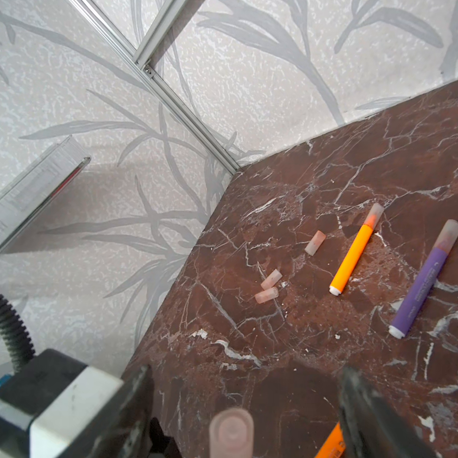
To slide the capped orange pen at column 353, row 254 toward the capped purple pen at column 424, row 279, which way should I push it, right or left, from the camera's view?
Right.
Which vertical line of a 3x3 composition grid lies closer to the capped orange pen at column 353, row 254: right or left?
Right.
